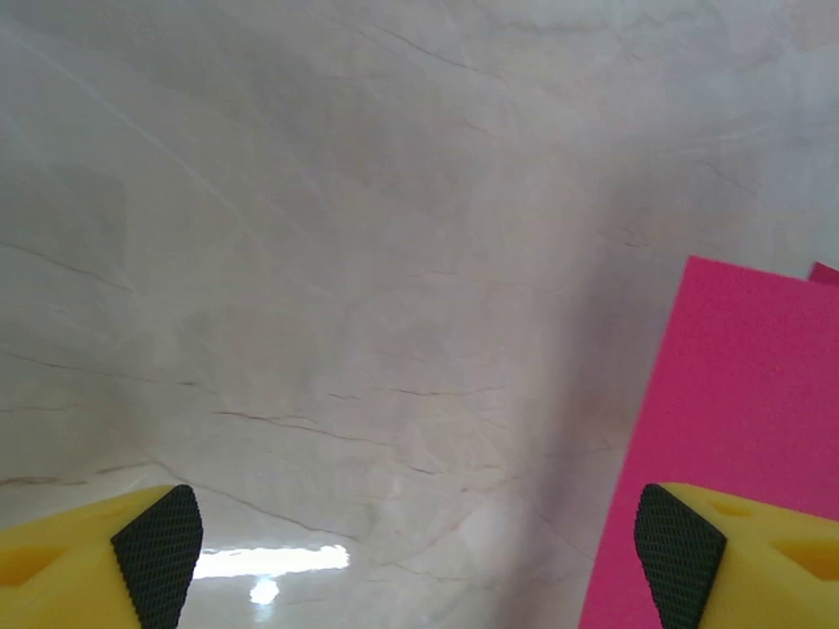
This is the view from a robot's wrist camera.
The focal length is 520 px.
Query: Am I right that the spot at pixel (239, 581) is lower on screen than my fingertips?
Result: Yes.
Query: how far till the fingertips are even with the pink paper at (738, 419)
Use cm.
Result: Approximately 4.7 cm.
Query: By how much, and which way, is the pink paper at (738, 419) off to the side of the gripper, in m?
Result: Around 0.091 m to the right.
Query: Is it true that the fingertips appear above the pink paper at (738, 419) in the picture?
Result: No.
